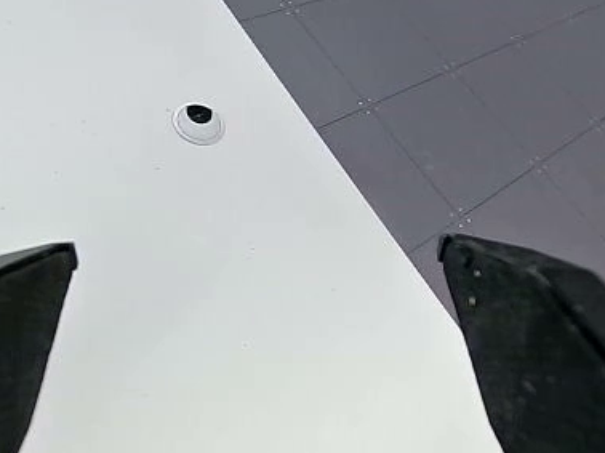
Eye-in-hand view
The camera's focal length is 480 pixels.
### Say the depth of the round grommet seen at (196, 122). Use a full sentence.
The round grommet seen at (196, 122) lies at roughly 52.3 centimetres from the camera.

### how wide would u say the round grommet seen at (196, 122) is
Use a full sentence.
In reality, the round grommet seen at (196, 122) is 5.3 centimetres wide.

